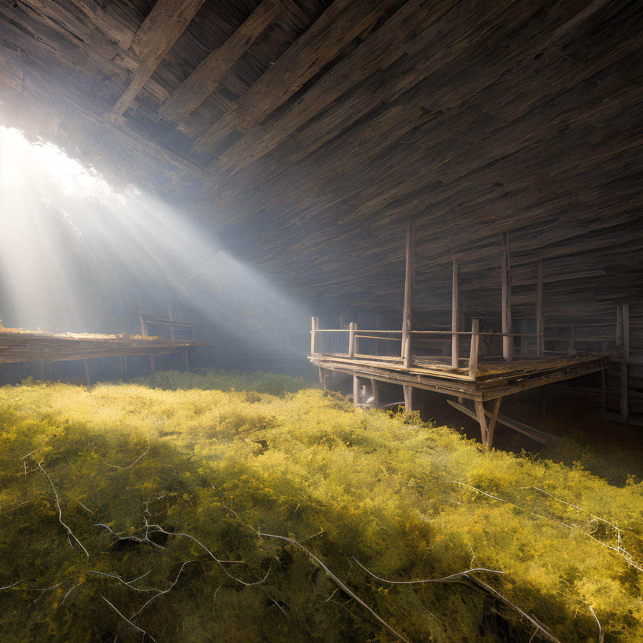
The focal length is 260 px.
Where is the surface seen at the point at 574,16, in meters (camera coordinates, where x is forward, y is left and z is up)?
(2.33, -2.26, 2.72)

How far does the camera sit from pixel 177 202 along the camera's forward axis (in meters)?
6.17

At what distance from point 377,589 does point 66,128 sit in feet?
22.8

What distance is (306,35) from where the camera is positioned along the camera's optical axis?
259 cm

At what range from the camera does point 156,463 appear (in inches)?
144

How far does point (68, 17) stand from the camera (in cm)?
252

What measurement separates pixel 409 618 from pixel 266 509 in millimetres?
1648

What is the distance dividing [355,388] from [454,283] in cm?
419

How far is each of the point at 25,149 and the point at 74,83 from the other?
25683mm

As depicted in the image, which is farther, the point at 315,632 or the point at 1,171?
the point at 1,171

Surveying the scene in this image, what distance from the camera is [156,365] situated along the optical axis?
15.4m

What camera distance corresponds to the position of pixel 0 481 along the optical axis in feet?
9.84

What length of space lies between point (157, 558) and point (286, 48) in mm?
5301

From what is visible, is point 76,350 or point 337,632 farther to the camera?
point 76,350

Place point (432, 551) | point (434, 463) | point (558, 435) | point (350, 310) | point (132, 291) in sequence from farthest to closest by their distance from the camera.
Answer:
point (132, 291)
point (350, 310)
point (558, 435)
point (434, 463)
point (432, 551)

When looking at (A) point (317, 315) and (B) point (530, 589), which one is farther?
(A) point (317, 315)

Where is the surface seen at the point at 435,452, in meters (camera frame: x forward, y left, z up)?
(4.43, -1.92, -2.22)

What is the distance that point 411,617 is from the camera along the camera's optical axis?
2008mm

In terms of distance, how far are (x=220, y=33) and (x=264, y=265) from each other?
8.51m

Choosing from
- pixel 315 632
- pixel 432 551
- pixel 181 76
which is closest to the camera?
pixel 315 632

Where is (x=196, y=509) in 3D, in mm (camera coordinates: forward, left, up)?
(2918, 1396, -2094)

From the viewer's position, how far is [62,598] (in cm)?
204

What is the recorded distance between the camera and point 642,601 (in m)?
2.12
